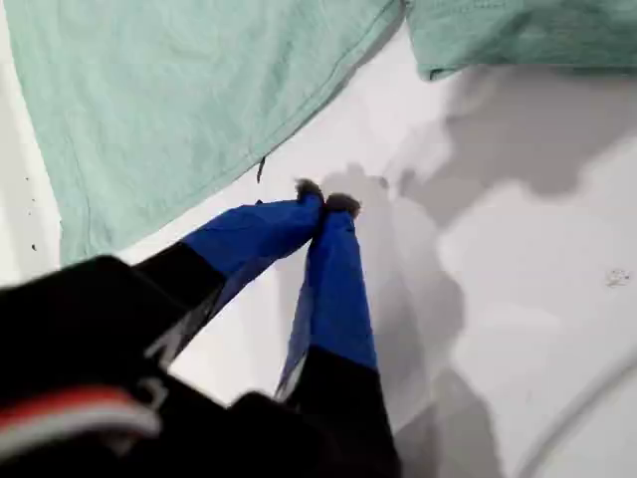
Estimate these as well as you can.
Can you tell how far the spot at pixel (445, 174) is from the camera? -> 7.4 inches or so.
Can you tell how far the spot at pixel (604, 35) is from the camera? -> 6.1 inches or so.
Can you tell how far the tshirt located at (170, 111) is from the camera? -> 9.6 inches or so.
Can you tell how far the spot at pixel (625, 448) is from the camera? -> 6.5 inches or so.
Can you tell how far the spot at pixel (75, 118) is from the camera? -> 10.7 inches or so.
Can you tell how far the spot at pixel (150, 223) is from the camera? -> 10.0 inches or so.
